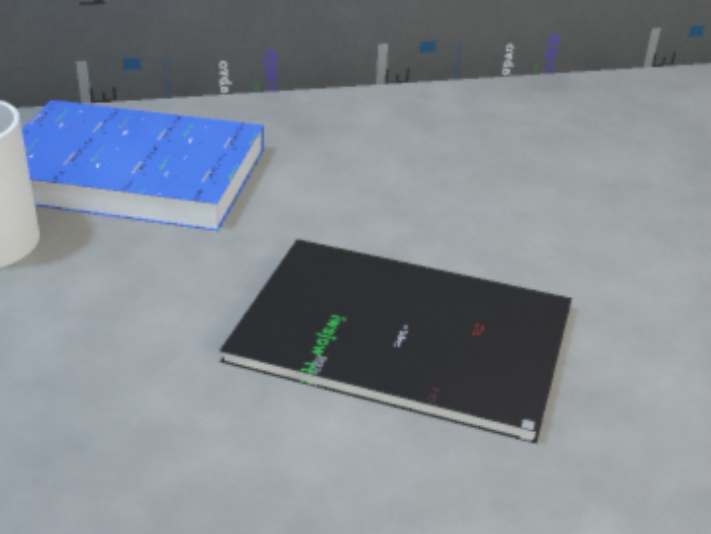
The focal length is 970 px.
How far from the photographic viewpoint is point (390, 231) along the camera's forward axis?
2.195 ft

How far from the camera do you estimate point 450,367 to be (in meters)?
0.541

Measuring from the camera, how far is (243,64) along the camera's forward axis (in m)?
0.875

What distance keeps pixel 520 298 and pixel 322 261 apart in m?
0.127

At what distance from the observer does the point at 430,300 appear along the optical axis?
59.1 cm

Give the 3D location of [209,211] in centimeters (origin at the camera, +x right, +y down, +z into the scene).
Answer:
(-9.9, -3.7, 65.5)

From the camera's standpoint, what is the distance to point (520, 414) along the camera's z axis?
51.2 centimetres

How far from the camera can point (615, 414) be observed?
1.734 ft

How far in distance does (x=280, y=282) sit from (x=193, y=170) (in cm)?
13.3

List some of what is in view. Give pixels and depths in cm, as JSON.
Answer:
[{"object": "book", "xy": [138, 162], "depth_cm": 68.9}]

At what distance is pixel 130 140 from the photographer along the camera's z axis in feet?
2.348

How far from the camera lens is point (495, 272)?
633mm

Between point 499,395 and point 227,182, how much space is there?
0.839ft

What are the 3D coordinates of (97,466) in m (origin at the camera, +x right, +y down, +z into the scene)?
(-0.129, 0.100, 0.482)

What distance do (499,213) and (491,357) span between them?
0.562 ft
